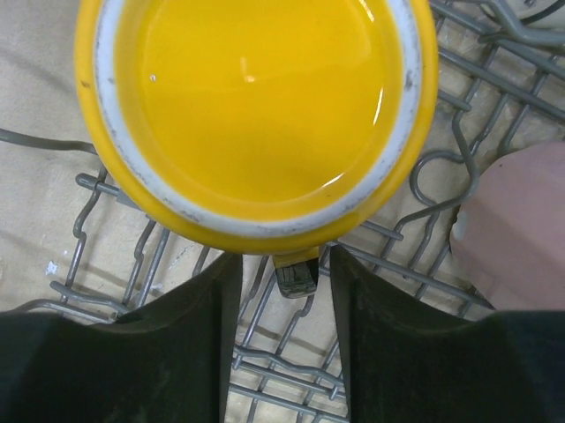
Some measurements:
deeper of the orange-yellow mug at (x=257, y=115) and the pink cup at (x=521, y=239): the pink cup
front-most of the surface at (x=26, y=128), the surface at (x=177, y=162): the surface at (x=177, y=162)
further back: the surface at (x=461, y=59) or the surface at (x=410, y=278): the surface at (x=410, y=278)
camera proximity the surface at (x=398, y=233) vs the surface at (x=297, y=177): the surface at (x=297, y=177)
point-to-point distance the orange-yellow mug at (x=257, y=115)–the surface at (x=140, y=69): 2.6 centimeters
